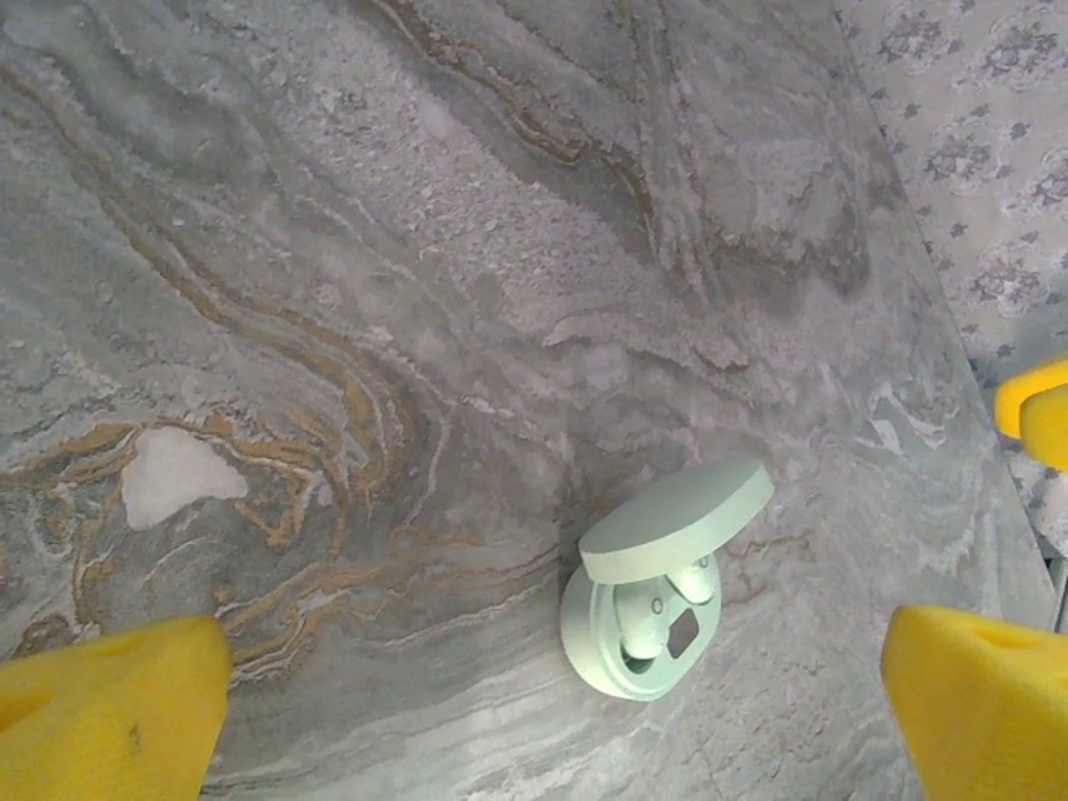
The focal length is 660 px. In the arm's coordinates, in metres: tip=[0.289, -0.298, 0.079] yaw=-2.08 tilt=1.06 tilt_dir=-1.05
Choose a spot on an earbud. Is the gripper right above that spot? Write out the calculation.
Earbud: at (639, 599)
Where the gripper would land: (347, 657)
Gap right in the picture ≈ 0.067 m
Gap up in the picture ≈ 0.014 m
Picture right, in the arm's axes = (cos(yaw), sin(yaw)) = (cos(-2.08), sin(-2.08)) = (-0.487, -0.873)
Picture up, in the arm's axes = (-sin(yaw), cos(yaw)) = (0.873, -0.487)
Move = gap right * picture right + gap up * picture up = 0.067 * (-0.487, -0.873) + 0.014 * (0.873, -0.487) = (-0.020, -0.065) m
New position = tip + move = (0.289, -0.298) + (-0.020, -0.065) = (0.269, -0.363) m
Distance to move = sqrt((-0.020)^2 + (-0.065)^2) = 0.068 m
Lined up (within 0.02 m)? 0.068 >= 0.02, so no
